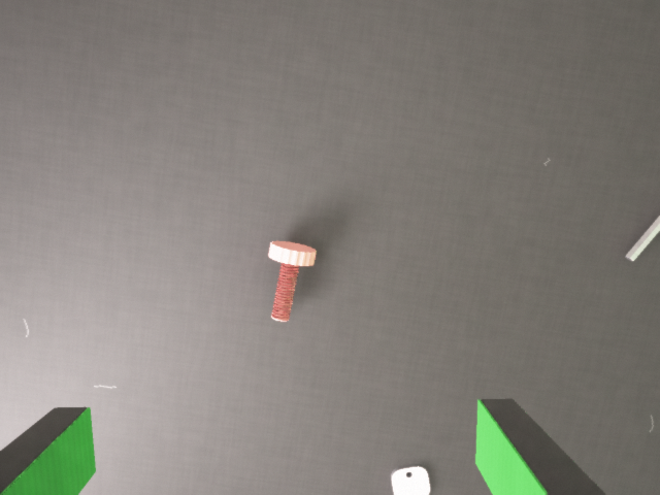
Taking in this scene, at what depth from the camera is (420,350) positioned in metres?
0.270

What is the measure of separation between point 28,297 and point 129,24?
0.511 ft

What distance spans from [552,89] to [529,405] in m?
0.176

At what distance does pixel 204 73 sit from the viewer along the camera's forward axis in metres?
0.244

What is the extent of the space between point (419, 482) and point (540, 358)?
0.101 m

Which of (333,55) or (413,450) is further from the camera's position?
(413,450)

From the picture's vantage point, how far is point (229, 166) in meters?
0.252

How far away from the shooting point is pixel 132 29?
0.240 m

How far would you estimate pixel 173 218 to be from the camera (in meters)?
0.256

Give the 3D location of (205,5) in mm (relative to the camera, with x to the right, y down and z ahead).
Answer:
(-62, -121, 239)

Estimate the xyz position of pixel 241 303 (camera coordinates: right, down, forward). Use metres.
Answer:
(-0.049, 0.031, 0.265)

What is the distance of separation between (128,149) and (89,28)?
0.061m

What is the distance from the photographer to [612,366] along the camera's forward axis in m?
0.273

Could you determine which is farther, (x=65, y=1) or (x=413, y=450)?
(x=413, y=450)

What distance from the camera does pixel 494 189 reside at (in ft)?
0.839

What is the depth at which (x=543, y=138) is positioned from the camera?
0.826ft

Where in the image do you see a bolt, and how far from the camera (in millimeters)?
(289,271), 246 millimeters

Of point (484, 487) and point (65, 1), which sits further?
point (484, 487)
